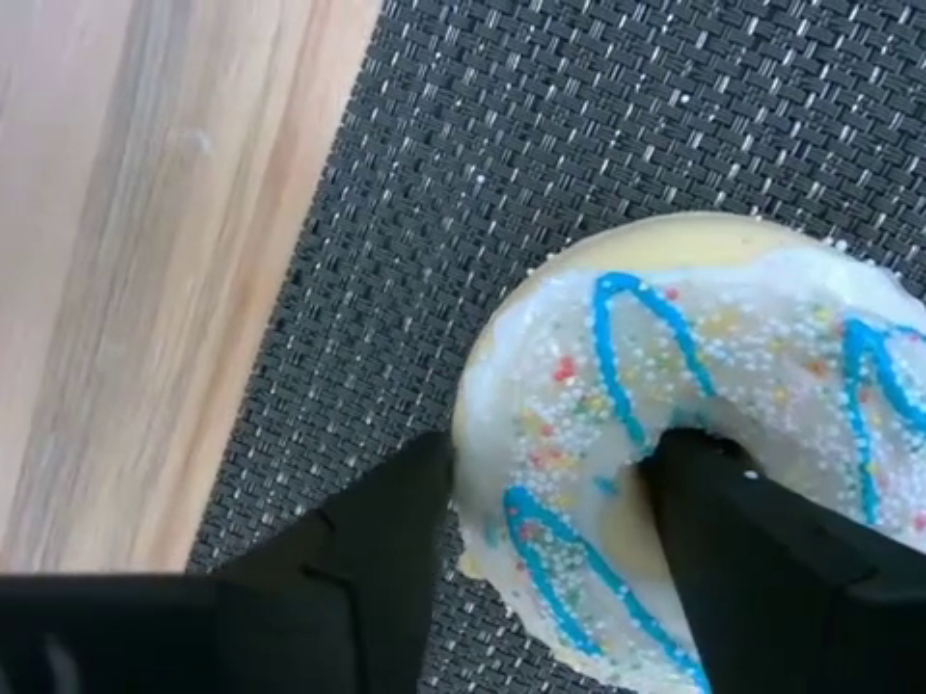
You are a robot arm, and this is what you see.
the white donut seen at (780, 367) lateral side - right
